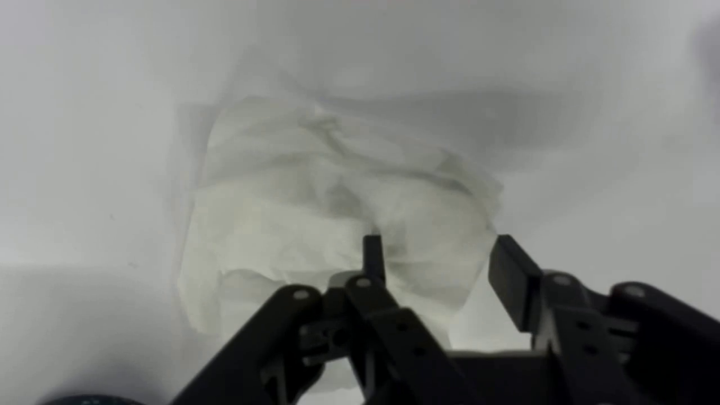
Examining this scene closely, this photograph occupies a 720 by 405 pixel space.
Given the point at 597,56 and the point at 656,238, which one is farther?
the point at 656,238

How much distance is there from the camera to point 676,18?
165mm

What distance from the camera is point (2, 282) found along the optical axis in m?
0.182

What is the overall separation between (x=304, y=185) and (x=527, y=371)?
111 millimetres

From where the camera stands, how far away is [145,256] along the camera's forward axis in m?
0.182

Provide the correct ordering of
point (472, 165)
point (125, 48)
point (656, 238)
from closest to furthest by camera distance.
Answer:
point (125, 48)
point (472, 165)
point (656, 238)

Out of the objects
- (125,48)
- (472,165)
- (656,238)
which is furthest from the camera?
(656,238)

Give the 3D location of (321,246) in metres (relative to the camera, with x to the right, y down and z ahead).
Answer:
(-0.018, 0.018, 0.180)

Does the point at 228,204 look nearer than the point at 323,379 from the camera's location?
Yes

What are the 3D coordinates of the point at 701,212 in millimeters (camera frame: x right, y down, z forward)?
(163, 4, 198)

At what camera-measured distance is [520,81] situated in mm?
169

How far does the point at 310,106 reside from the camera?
0.165 m

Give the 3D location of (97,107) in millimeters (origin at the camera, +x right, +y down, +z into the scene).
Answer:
(-102, -38, 159)

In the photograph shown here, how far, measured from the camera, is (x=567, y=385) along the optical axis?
7.8 centimetres

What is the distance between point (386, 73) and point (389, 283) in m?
0.090

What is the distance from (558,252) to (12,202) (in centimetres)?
24.2

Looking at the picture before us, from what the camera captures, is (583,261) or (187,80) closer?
(187,80)

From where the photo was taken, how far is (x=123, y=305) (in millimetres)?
190

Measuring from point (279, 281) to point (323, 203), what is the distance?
4.2cm

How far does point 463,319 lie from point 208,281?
0.125m

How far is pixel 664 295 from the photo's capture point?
0.116 meters

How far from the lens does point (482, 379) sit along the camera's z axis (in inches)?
3.44

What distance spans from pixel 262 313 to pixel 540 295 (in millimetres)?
79
